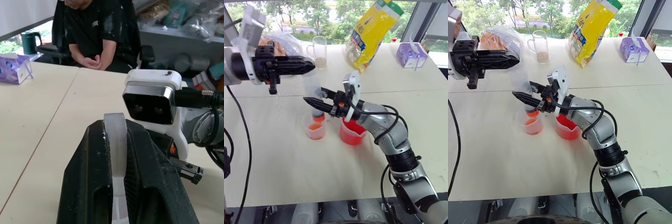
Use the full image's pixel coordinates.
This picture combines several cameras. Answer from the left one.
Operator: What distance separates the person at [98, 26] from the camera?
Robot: I'd estimate 107.1 centimeters.
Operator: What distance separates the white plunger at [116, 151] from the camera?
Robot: I'd estimate 8.3 centimeters.
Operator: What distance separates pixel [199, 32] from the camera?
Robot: I'd estimate 135.8 centimeters.
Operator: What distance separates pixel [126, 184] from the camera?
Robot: I'd estimate 7.9 centimeters.
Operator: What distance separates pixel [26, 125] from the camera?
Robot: I'd estimate 44.2 centimeters.
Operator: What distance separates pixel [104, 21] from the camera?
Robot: I'd estimate 104.7 centimeters.
